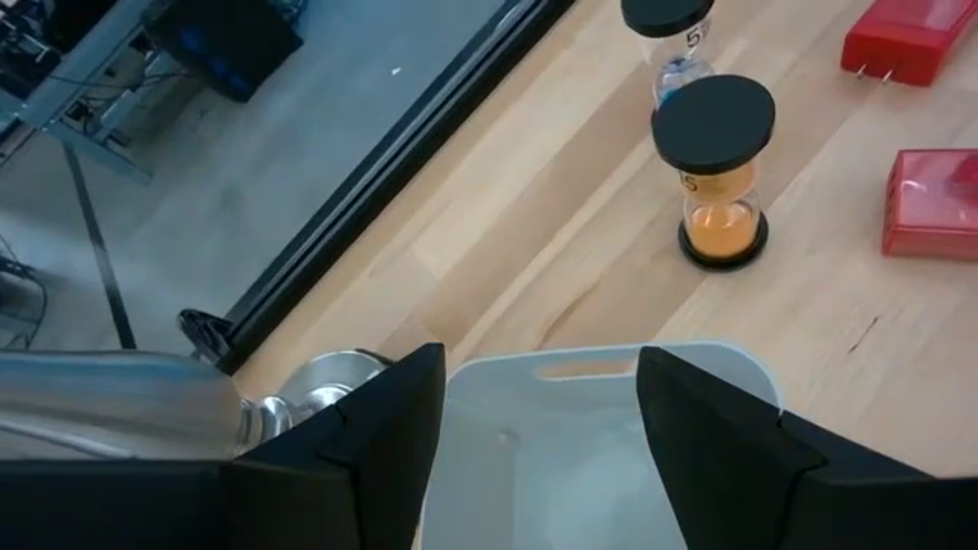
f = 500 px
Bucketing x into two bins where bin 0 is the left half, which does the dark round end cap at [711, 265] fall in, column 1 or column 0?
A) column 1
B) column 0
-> A
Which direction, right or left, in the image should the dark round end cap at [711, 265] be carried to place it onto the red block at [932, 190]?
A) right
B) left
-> A
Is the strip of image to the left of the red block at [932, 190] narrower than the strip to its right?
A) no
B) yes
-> A
